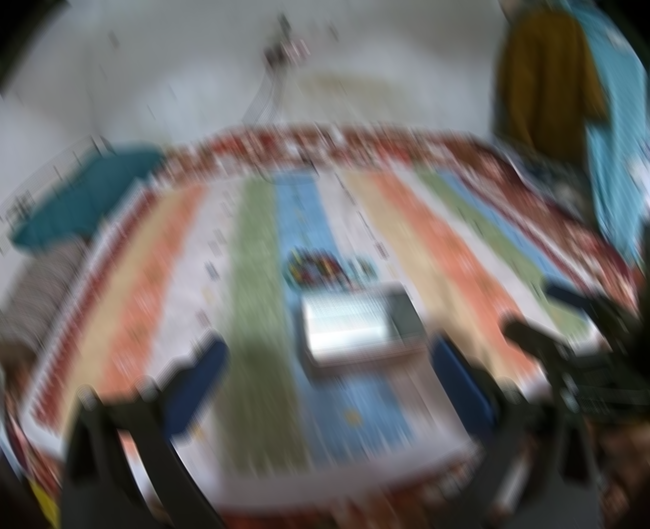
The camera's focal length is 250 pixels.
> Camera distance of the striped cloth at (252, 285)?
41.5 cm
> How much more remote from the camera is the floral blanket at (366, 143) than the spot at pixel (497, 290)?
53.7 cm
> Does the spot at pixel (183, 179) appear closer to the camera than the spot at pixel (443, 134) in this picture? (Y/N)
Y
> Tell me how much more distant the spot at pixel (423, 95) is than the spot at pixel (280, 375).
65.1 cm
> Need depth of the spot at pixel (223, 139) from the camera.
91.5 cm
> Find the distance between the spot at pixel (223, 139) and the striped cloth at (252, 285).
84.0 cm
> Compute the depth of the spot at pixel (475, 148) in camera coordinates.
101.9 cm
